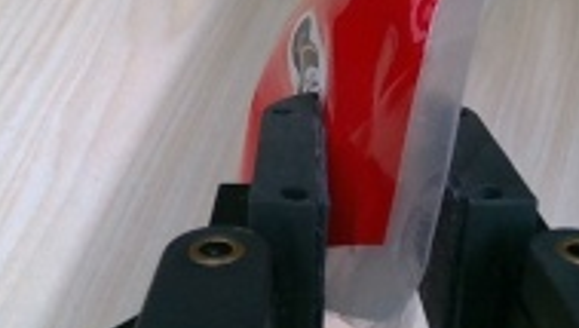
<question>What is the distance between the point at [320, 206] and the packet located at [378, 29], measured point to point? Report lengths in m. Reply in plain English.</question>
<answer>They're about 0.03 meters apart.</answer>
<question>How far is the point at [75, 295] from me, looking through this camera? Report lengths in m. Reply in plain English.</question>
<answer>That's 0.27 meters.</answer>
<question>Give me the difference in range between the point at [225, 10] and the point at [320, 206], the first being farther. Report lengths in m. Reply in plain English.</question>
<answer>About 0.25 meters further away.</answer>
